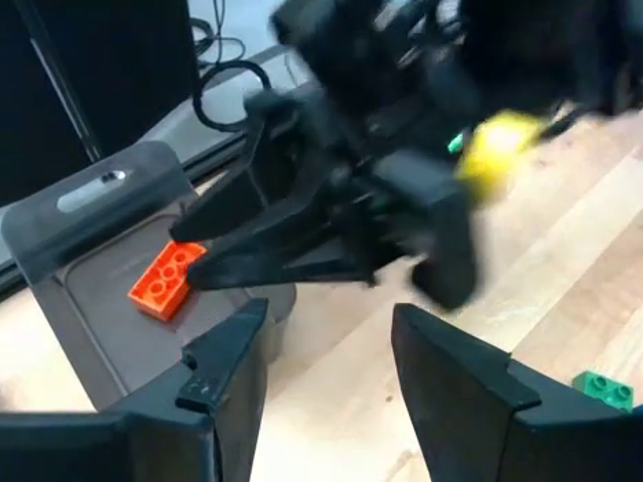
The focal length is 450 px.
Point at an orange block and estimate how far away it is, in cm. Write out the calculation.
Location: (159, 291)
Edges: (153, 263), (188, 292)
Size in the image = √((188 − 153)² + (292 − 263)²) = 45 px
Real size ≈ 3.6 cm
Distance = focal length × real size / size in the image = 450 × 3.6 / 45 = 36.0 cm
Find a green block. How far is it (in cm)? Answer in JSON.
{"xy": [609, 386], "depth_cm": 31.9}
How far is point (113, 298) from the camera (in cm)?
37.8
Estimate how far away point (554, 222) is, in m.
0.423
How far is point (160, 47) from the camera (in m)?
1.500
